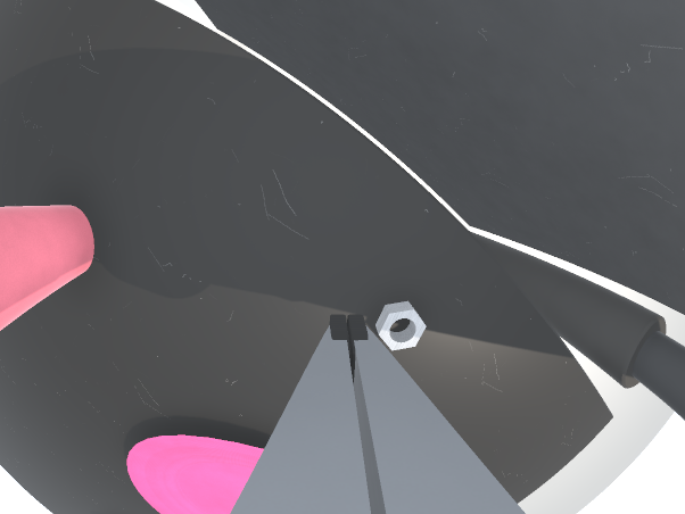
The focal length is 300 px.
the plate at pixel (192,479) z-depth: 220 millimeters.
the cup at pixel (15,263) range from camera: 88 millimeters.
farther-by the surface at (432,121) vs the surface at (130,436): 284 millimeters.
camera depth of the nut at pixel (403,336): 183 millimeters.
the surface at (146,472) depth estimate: 206 millimeters.
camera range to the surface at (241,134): 156 millimeters.
